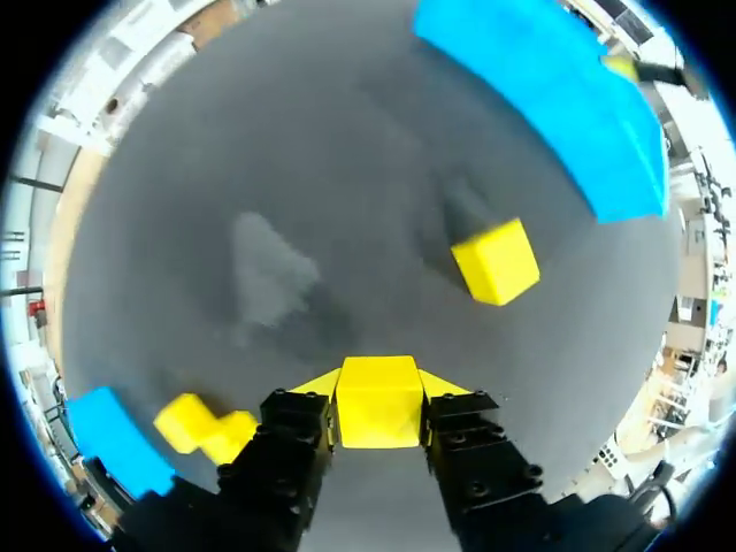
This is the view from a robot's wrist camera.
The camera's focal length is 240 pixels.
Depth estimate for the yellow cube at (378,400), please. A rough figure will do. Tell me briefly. Roughly 0.08 meters from the viewpoint.
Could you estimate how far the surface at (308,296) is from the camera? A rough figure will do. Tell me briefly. It's roughly 0.13 meters from the lens.
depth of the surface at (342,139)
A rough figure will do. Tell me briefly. 0.12 meters from the camera.
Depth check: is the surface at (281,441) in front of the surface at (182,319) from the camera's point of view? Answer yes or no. Yes
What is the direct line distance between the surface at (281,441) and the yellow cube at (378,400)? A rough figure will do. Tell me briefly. Best guess: 0.04 meters.
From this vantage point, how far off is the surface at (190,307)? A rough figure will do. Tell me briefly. 0.12 meters or so.
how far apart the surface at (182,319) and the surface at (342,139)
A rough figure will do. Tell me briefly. About 0.16 meters, straight-line.
